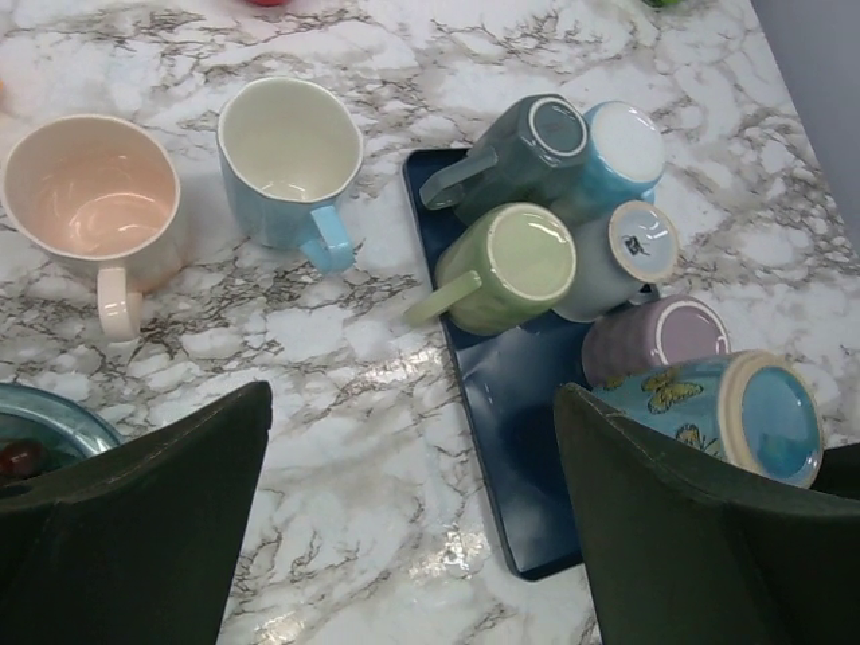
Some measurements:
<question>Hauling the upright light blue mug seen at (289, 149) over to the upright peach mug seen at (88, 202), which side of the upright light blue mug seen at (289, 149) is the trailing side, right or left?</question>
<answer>Right</answer>
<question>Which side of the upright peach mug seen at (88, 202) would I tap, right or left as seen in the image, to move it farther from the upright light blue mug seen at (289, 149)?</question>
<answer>Right</answer>
